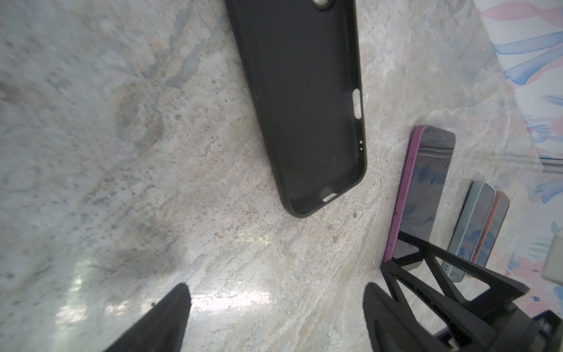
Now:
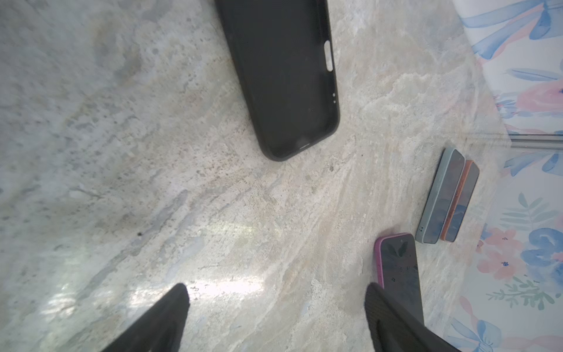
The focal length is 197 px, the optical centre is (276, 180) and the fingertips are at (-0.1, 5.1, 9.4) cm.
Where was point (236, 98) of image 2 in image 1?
[259, 155]
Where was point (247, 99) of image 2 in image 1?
[270, 155]
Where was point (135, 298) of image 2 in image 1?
out of view
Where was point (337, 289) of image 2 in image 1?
[356, 337]
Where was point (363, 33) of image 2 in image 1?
[392, 75]
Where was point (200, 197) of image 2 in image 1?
[217, 260]
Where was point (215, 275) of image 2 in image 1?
[228, 337]
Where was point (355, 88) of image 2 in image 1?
[382, 130]
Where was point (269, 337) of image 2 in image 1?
out of view
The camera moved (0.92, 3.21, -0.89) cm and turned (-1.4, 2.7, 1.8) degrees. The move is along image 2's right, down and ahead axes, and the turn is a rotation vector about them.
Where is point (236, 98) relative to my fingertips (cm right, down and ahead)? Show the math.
Same point in image 1: (259, 155)
Lens distortion: small, but non-square pixels can throw off triangulation
Estimated depth ≈ 12.5 cm
Right of the camera ≈ -2.5 cm
Down from the camera ≈ -4.8 cm
From the fingertips = (right, down, depth) - fingertips = (-2.5, -4.8, 12.5) - (-0.1, 5.1, 9.4) = (-2.4, -9.9, 3.1) cm
Between the fingers? no
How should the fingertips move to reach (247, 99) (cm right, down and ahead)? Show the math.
Same point in image 1: (270, 155)
Lens distortion: small
With the camera's turn undone = (270, 155) rotated by (1.4, -2.7, -1.8) degrees = (260, 150)
Parallax in y = 150 - 99 = 51 px
Pixels from centre = 150 - 180 = -30 px
Depth = (focal length * move down - pixels from centre * move ahead) / parallax = (197 * 3.21 - (-30) * (-0.89)) / 51 = (632.37 - 26.7) / 51 = 605.67 / 51 = 11.9 cm
Right of the camera ≈ -1.8 cm
Down from the camera ≈ -4.6 cm
From the fingertips = (right, down, depth) - fingertips = (-1.8, -4.6, 11.9) - (-0.1, 5.1, 9.4) = (-1.7, -9.7, 2.5) cm
Between the fingers? no
